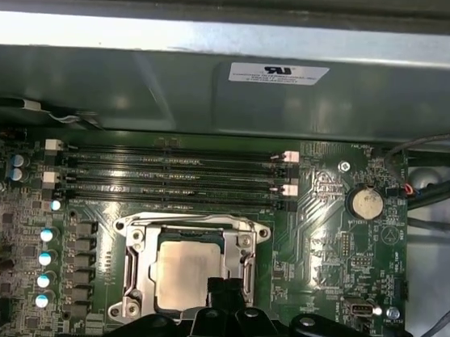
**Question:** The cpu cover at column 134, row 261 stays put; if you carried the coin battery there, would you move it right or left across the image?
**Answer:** Left.

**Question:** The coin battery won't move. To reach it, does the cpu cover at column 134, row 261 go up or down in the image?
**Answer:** Up.

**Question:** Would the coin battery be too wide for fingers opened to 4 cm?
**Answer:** No.

